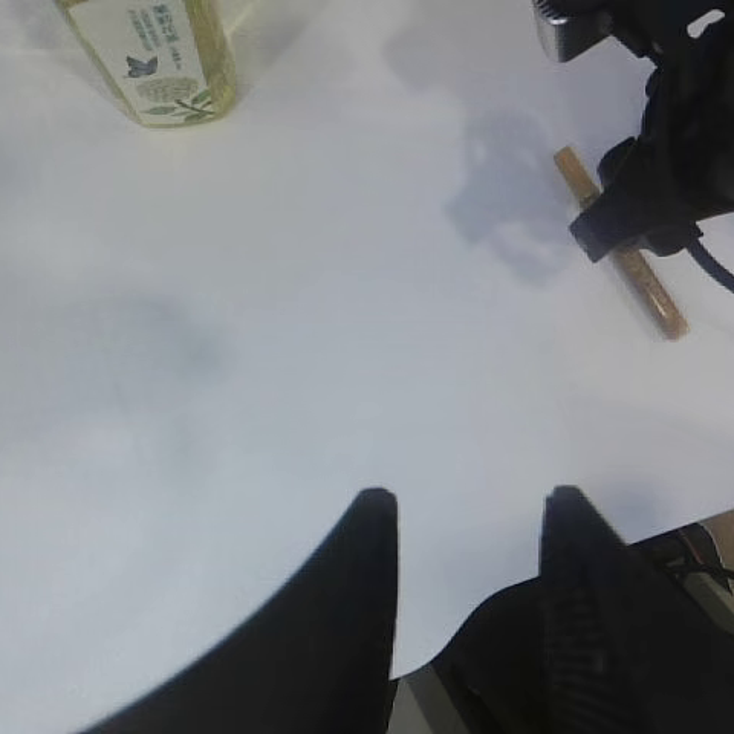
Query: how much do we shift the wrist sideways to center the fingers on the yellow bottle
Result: Left 13.6 cm.
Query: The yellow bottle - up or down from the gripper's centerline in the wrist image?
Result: Up.
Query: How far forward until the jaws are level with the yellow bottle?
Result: 25.9 cm.
